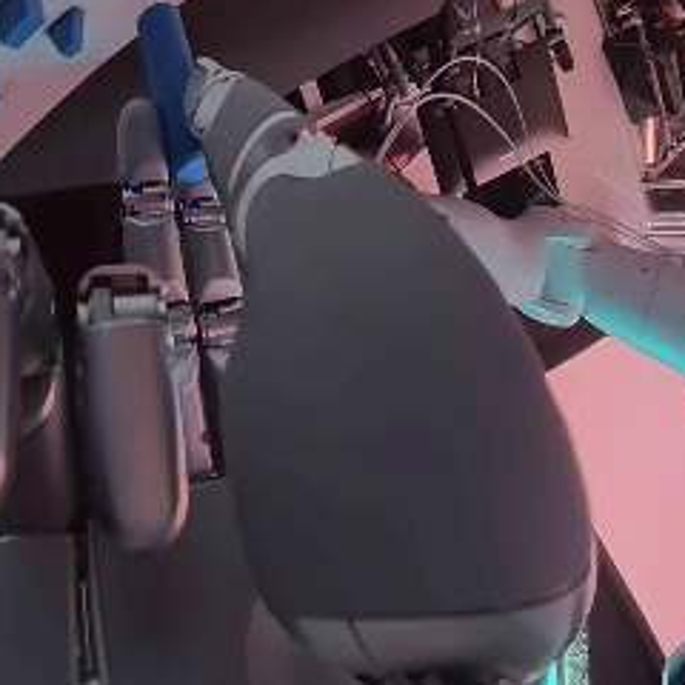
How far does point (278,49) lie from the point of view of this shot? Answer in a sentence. In camera coordinates, point (278,49) has a depth of 393 mm.
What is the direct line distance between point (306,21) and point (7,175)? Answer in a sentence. Going straight from point (306,21) to point (7,175) covers 352 mm.
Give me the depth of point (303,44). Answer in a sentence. From where the picture was taken, point (303,44) is about 417 mm away.
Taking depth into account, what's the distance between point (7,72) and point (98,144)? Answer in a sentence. The actual distance between point (7,72) and point (98,144) is close to 220 mm.
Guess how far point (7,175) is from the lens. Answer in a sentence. Seen from the camera, point (7,175) lies at a depth of 275 mm.
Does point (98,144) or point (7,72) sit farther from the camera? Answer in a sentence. Seen from the camera, of point (98,144) and point (7,72) the further one is point (98,144).
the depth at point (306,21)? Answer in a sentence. Seen from the camera, point (306,21) lies at a depth of 355 mm.
